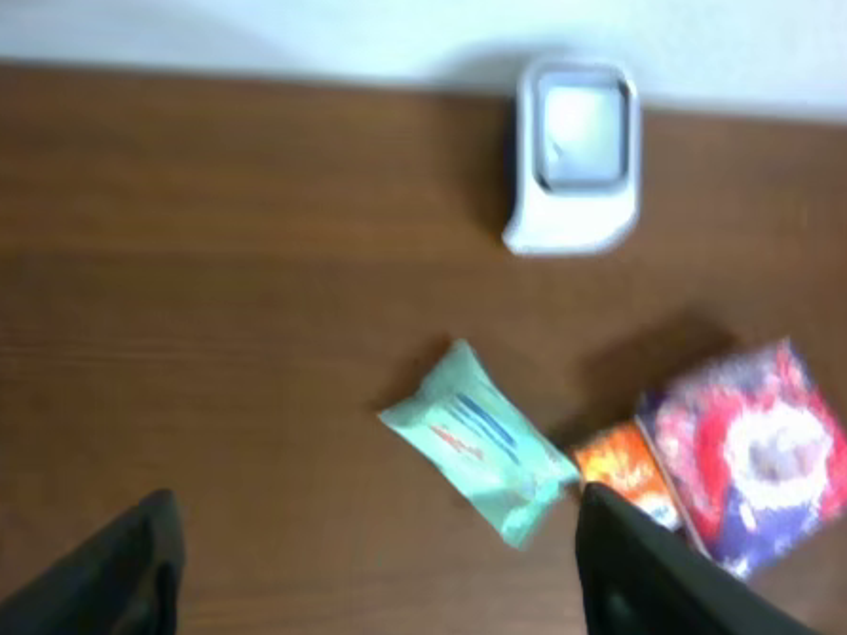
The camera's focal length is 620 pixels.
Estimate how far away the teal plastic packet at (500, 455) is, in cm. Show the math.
Physical size ≈ 12.1 cm
Opposite edges: (423, 381), (552, 506)
Size in pixels = √((552 - 423)² + (506 - 381)²) = 180 px
Distance from the camera = focal length · physical size / size in pixels = 620 · 12.1 / 180 = 41.7 cm
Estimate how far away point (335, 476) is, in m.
0.44
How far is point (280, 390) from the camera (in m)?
0.44
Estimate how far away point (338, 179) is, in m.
0.49
